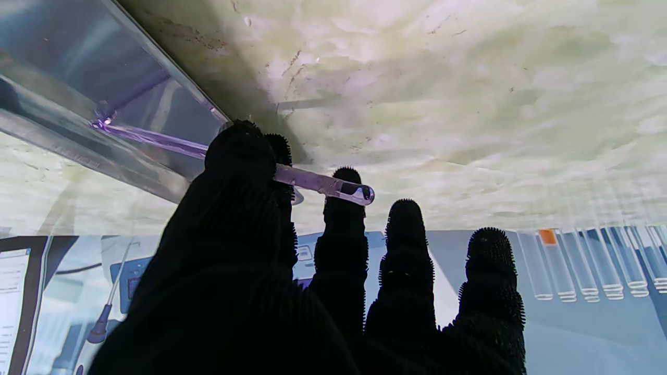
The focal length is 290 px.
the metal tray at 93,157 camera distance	164 mm
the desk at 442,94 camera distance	137 mm
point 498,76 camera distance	125 mm
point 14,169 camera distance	248 mm
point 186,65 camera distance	124 mm
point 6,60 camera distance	113 mm
